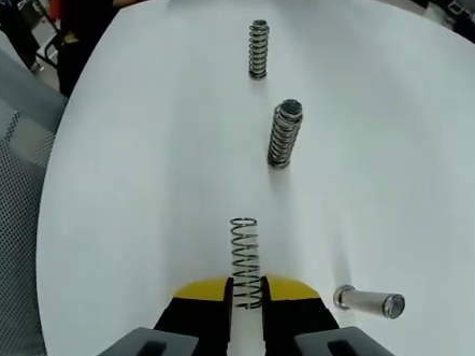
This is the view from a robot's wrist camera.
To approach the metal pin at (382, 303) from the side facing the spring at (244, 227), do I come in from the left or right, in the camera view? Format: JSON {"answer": "left"}
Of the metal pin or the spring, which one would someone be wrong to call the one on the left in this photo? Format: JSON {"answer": "the metal pin"}
